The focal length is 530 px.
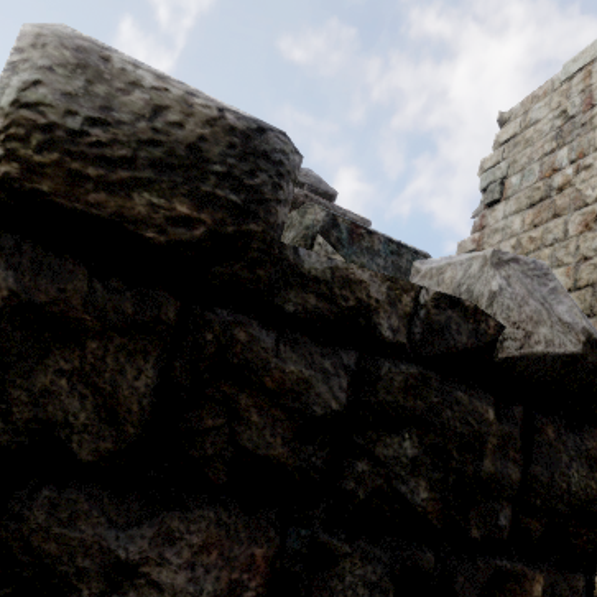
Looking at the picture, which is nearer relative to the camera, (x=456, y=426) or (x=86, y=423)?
(x=86, y=423)

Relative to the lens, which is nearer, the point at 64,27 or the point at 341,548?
the point at 64,27

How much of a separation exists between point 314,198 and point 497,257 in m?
2.12

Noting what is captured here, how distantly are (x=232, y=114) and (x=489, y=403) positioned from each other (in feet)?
3.62

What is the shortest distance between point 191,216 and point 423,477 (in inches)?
37.1

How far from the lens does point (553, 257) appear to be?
760 cm

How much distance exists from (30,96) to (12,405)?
0.61 meters

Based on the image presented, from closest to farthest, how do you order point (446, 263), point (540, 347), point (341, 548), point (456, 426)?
1. point (341, 548)
2. point (456, 426)
3. point (540, 347)
4. point (446, 263)

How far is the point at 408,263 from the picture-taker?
3.08m

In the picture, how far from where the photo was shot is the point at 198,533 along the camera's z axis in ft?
3.80

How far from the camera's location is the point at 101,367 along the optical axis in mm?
1122

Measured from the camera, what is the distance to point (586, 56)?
838 cm

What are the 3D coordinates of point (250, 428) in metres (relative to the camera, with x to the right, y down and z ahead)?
(-0.11, 0.32, 1.25)

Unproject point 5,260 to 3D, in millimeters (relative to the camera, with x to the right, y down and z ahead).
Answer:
(-592, -73, 1073)

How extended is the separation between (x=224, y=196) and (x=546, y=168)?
27.9 feet

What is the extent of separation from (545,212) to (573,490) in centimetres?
726

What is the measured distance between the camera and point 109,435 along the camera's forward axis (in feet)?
3.64

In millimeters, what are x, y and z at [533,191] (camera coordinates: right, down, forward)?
(3776, -1689, 8556)

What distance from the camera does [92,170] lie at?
1.10 metres

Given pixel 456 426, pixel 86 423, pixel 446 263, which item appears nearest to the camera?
pixel 86 423

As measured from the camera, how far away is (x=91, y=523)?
42.1 inches

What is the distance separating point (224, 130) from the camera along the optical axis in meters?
1.24

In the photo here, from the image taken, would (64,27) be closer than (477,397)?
Yes
